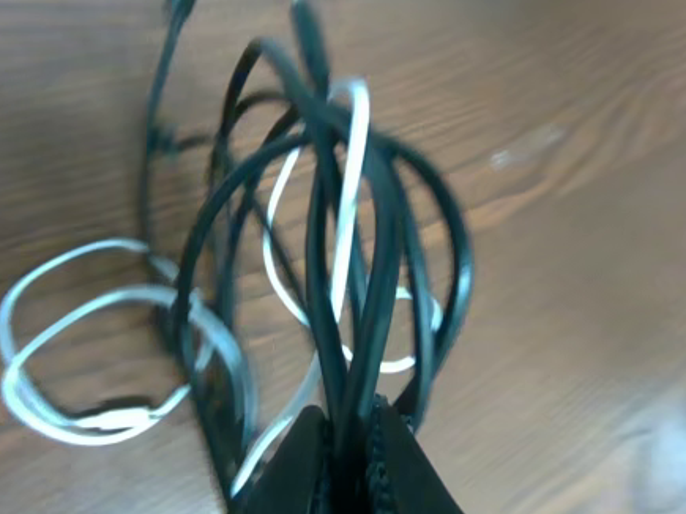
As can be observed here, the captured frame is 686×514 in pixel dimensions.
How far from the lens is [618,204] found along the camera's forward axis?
41.7 centimetres

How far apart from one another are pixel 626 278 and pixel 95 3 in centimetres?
40.8

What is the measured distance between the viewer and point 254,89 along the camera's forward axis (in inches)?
12.20

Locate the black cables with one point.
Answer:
[387, 242]

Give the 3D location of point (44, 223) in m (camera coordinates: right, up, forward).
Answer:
(-0.140, 0.016, 0.242)

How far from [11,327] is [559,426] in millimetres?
313

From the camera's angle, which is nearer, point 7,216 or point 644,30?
point 7,216

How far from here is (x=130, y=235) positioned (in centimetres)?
25.6

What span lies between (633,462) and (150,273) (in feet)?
1.097

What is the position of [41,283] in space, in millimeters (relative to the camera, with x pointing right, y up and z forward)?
(-137, -12, 234)

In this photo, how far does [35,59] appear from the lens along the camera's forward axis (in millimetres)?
262

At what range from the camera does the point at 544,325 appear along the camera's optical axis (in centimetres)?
34.7

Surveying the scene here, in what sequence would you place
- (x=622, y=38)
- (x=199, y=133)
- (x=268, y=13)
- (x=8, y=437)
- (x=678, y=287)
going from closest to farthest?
(x=8, y=437)
(x=199, y=133)
(x=268, y=13)
(x=678, y=287)
(x=622, y=38)

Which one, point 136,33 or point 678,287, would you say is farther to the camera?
point 678,287

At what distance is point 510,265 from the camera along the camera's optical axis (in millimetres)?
350

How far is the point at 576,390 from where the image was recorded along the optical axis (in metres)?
0.342

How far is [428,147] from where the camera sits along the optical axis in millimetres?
351

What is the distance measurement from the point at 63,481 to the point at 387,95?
28.6 centimetres
